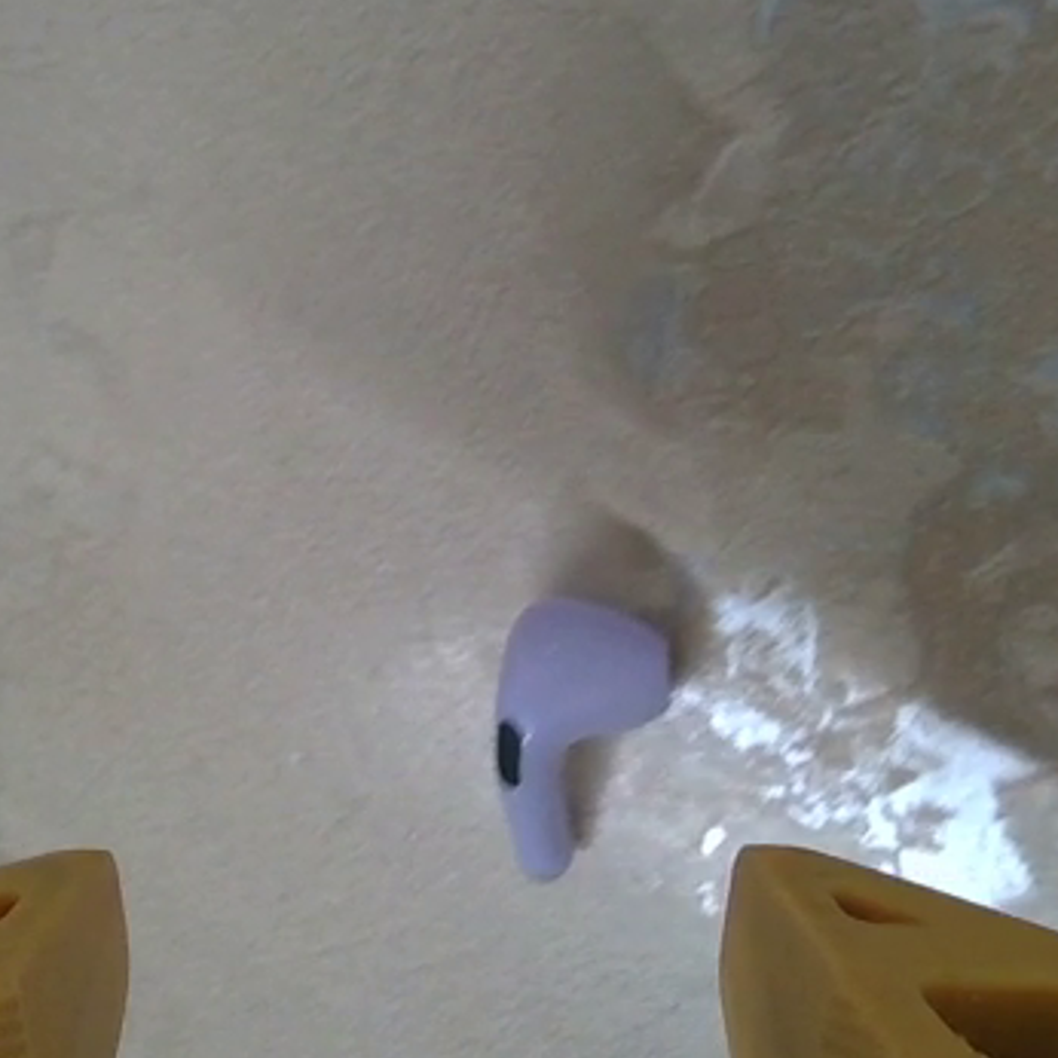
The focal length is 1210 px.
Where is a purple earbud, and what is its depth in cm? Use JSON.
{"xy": [585, 674], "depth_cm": 11.4}
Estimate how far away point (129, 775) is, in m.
0.166
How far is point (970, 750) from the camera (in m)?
0.107
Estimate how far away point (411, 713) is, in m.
0.139
